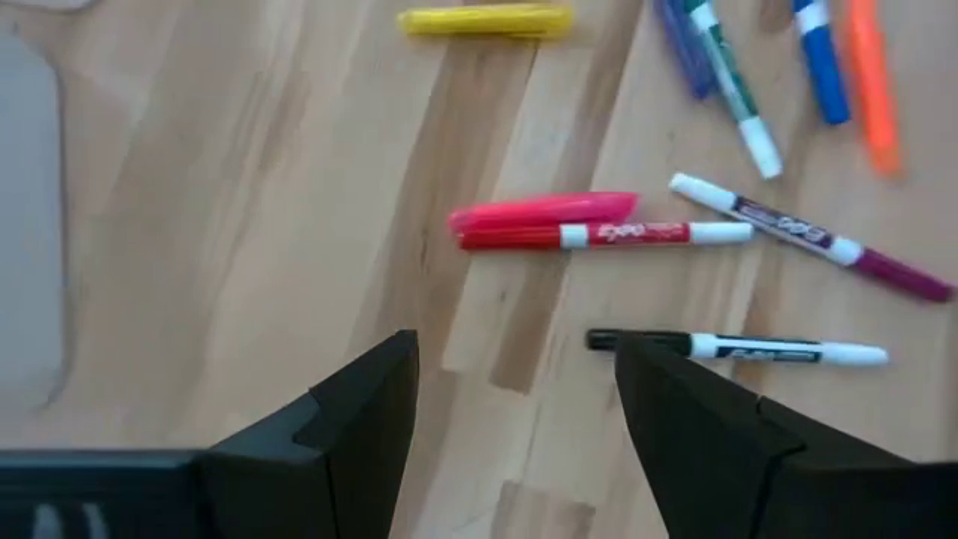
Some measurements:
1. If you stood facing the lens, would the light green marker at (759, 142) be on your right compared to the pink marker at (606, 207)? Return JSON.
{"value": "no"}
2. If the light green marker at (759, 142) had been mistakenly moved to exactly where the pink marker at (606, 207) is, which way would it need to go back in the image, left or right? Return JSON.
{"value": "right"}
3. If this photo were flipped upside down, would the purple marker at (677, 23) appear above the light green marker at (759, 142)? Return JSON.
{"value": "no"}
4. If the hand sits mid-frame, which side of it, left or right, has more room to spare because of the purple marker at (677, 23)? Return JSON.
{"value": "left"}
